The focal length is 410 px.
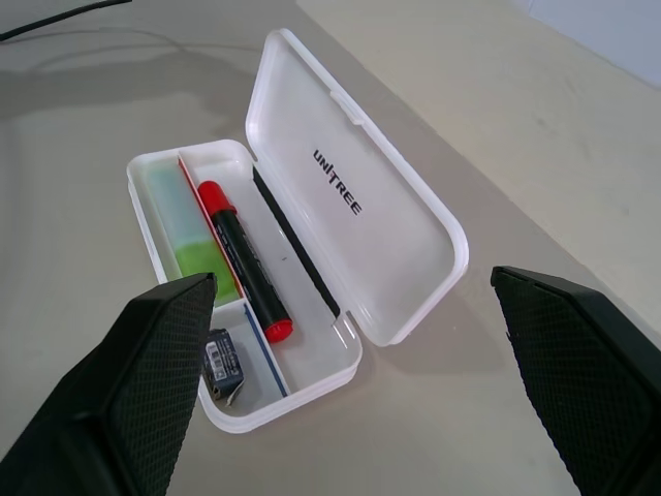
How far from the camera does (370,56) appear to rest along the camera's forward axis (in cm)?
51.4

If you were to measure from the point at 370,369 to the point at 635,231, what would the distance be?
0.31 meters

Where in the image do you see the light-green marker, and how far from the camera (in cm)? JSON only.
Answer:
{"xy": [190, 257], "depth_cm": 24.5}

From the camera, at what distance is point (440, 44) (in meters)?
0.58

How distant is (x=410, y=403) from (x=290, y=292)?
9.6 cm

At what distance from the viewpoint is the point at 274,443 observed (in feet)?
0.68

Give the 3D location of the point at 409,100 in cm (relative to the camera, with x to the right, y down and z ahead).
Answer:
(9.6, -16.5, 46.1)

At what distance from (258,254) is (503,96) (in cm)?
40.7

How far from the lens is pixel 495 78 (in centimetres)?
54.0

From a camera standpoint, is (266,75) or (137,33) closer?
(266,75)

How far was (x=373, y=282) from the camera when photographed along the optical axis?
0.783 ft

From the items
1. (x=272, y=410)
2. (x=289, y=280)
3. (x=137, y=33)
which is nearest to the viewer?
(x=272, y=410)

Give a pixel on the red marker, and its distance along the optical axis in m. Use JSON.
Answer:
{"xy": [246, 259], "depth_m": 0.246}

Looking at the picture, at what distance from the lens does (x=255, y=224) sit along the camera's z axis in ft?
0.94

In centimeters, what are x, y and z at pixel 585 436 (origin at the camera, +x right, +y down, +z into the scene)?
(4.4, 3.2, 6.8)

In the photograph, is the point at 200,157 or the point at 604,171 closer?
the point at 200,157

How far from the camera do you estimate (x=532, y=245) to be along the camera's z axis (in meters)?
0.34

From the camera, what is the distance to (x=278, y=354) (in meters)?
0.23

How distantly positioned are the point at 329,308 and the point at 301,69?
0.15m
